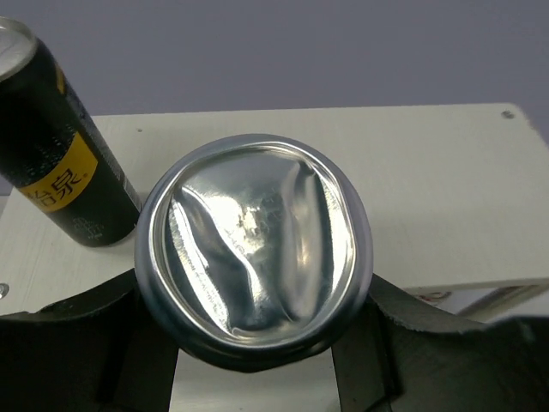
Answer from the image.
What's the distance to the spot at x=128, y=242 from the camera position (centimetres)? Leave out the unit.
26
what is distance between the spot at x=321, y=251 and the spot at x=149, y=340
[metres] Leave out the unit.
0.06
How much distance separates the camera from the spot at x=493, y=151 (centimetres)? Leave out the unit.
33
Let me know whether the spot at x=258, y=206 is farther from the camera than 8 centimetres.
yes
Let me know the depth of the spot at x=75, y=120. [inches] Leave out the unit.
7
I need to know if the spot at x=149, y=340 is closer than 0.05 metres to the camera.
no
